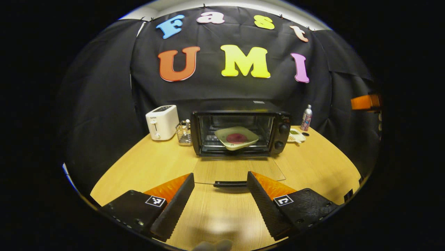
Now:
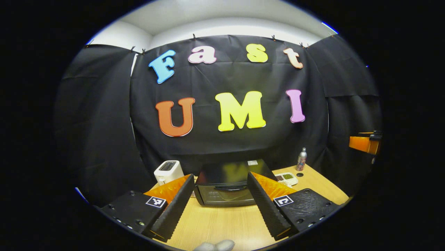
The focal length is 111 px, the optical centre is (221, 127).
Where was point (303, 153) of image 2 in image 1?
[308, 110]
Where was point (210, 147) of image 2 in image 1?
[211, 92]
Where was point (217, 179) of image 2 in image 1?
[218, 108]
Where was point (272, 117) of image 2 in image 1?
[277, 71]
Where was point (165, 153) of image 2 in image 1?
[162, 99]
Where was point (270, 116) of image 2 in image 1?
[274, 71]
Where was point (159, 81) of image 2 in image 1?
[165, 37]
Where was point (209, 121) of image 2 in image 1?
[212, 67]
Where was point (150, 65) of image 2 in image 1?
[157, 26]
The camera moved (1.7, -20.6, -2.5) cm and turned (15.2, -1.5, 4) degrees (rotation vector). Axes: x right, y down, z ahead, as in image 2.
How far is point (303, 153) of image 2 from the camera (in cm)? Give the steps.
In image 1: (308, 110)
Lens distortion: too large to triangulate
Estimated depth ≈ 54.7 cm
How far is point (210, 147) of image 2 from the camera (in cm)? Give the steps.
In image 1: (211, 92)
Lens distortion: too large to triangulate
Estimated depth ≈ 72.3 cm
